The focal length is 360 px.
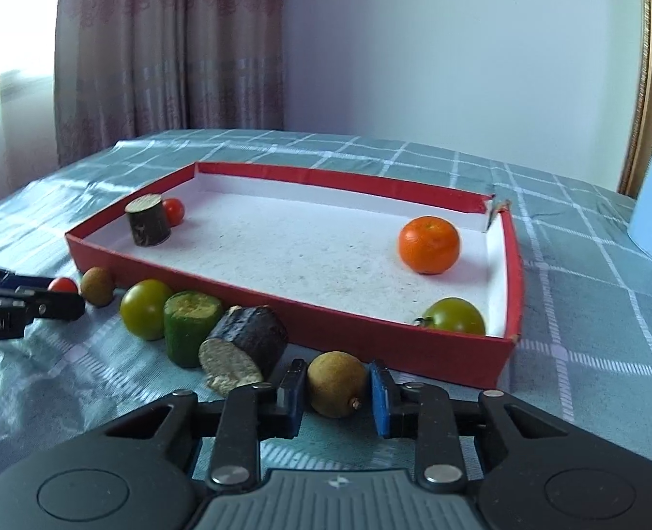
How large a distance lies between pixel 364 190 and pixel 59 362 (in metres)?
0.286

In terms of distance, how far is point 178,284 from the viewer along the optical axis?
0.633ft

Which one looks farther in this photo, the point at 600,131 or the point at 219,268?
the point at 600,131

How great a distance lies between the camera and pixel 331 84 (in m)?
1.221

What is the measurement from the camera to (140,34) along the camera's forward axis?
2.542 feet

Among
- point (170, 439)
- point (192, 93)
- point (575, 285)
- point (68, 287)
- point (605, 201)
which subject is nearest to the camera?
point (170, 439)

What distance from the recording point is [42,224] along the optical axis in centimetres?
33.9

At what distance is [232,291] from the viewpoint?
181 mm

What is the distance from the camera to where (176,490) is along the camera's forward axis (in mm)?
48

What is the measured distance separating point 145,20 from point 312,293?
3.330 feet

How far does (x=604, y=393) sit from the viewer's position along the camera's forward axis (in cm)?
15.2

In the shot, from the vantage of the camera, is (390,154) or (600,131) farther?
(600,131)

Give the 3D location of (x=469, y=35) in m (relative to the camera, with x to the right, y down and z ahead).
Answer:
(0.423, -0.702, 0.872)

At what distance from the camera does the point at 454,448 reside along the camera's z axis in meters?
0.062

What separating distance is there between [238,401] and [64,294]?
0.582 ft

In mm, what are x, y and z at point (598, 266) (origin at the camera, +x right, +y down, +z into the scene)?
(257, -2, 272)

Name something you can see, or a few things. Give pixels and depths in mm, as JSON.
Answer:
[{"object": "brown longan", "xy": [337, 384], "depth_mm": 125}, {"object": "red box", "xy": [390, 342], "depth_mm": 165}, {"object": "dark cylinder", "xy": [148, 221], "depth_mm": 272}, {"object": "green tomato", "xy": [455, 316], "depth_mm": 168}, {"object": "small red tomato", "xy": [174, 211], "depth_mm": 307}]

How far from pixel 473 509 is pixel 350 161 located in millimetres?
489
